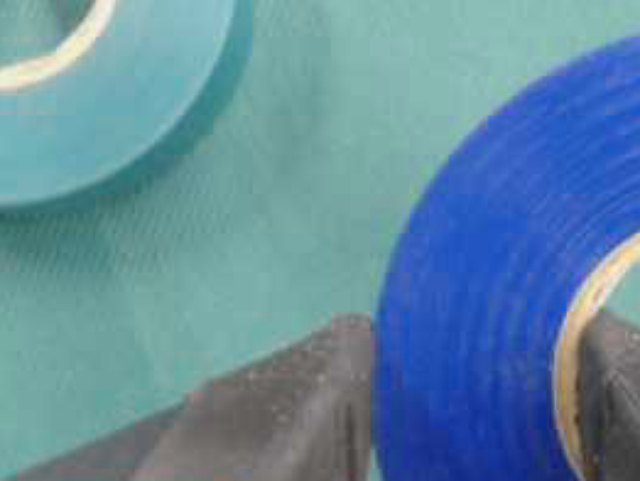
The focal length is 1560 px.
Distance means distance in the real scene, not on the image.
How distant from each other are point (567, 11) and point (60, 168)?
8.2cm

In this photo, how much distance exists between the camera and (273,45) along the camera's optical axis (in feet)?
0.813

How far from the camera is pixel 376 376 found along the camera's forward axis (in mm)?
150

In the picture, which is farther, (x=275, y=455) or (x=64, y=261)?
(x=64, y=261)

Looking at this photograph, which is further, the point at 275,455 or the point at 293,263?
the point at 293,263

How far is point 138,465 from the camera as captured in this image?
114 mm

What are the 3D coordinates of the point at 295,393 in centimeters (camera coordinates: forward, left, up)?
(13.0, 0.2, -1.3)

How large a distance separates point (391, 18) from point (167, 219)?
0.154 ft

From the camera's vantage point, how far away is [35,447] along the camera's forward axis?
0.245 metres

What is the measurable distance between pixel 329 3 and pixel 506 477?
0.118 metres

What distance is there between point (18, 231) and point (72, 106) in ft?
0.091

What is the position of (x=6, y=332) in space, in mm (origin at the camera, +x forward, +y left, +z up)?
(247, 49, -14)

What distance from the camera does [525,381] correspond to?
0.484 ft

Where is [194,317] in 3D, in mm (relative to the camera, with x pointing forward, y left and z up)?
(245, 19, -12)

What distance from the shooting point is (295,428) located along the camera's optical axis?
0.119 m

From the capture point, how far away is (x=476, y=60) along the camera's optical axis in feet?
0.802

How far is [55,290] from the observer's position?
0.247m

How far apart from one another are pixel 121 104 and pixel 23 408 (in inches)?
2.03

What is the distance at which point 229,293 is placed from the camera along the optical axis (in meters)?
0.245

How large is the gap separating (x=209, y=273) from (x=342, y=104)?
3.4 cm

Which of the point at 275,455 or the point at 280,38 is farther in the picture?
the point at 280,38
